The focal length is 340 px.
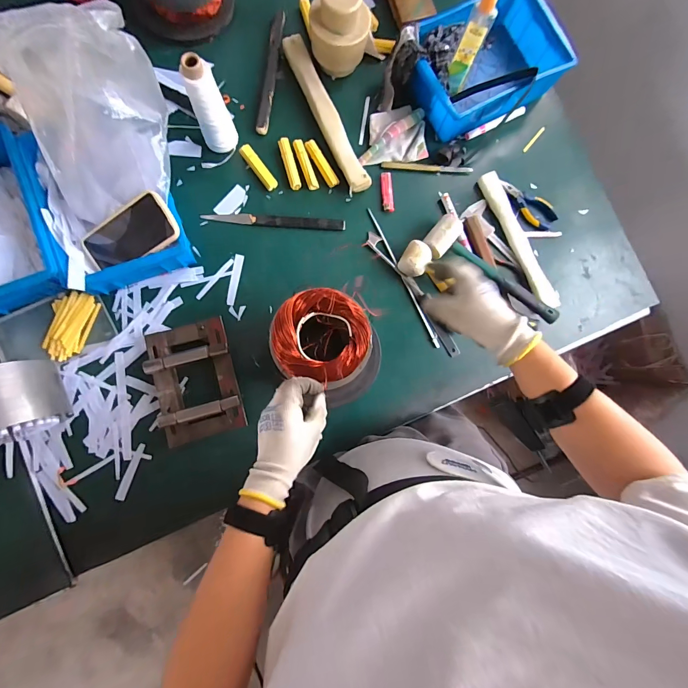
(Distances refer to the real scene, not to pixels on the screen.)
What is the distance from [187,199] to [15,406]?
440 mm

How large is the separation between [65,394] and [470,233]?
2.591ft

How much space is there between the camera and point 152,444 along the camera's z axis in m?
0.611

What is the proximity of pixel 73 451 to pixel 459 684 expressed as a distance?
0.677 meters

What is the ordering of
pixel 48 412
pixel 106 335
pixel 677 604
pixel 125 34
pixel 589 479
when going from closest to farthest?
pixel 677 604, pixel 589 479, pixel 125 34, pixel 48 412, pixel 106 335

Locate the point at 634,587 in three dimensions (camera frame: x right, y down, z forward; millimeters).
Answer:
(150, 126, 178)

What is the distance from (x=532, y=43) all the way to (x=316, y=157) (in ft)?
1.725

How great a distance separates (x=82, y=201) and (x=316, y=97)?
1.523ft

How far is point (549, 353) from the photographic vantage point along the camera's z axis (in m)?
0.367

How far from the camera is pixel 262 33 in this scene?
0.736m

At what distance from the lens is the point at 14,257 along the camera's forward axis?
1.923 feet

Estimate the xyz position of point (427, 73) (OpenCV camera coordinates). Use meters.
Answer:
(0.157, -0.510, 0.649)

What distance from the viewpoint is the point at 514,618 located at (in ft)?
0.610

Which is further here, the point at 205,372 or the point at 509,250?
the point at 509,250

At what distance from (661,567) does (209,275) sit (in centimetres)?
68.2

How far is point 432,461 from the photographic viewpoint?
41.0 centimetres

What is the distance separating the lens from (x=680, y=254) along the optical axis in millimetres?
1322

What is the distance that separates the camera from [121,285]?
632 mm

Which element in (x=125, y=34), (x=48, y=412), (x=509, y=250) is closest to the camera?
(x=125, y=34)

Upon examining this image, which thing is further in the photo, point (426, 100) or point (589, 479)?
point (426, 100)

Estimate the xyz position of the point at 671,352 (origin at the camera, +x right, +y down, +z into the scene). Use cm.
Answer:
(102.2, 2.8, 107.5)

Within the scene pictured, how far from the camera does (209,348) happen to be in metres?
0.594
